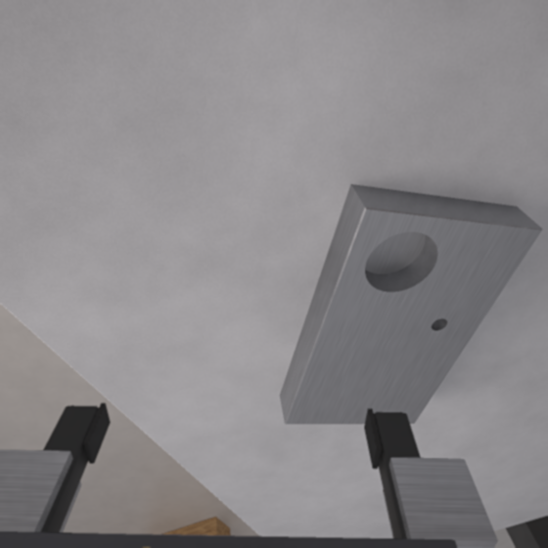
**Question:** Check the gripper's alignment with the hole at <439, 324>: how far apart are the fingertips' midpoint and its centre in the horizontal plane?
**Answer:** 0.10 m

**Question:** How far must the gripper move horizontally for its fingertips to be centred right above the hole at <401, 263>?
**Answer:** 0.08 m

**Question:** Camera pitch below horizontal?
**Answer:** 51°

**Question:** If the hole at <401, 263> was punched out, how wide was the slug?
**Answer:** 0.03 m

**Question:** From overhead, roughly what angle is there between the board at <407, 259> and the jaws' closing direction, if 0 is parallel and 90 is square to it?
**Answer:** 79°

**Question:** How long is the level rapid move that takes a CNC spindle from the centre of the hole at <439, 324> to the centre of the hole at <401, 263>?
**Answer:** 0.05 m

